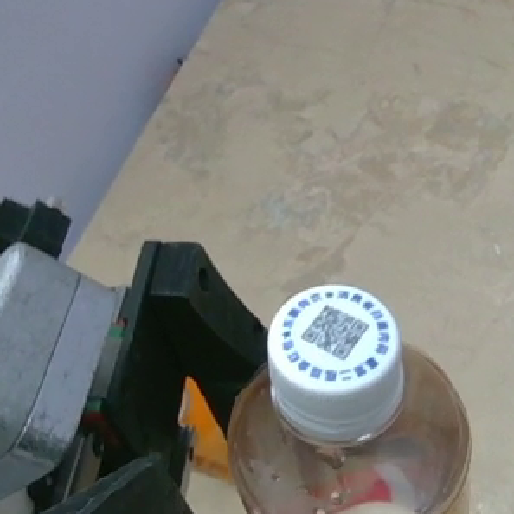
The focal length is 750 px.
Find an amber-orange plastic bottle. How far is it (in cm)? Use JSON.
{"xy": [350, 424], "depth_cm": 17.0}
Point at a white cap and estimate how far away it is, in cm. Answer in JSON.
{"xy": [334, 355], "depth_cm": 16.2}
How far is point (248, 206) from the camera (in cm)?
65.6
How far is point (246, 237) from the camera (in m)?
0.642
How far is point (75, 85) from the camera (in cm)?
72.5
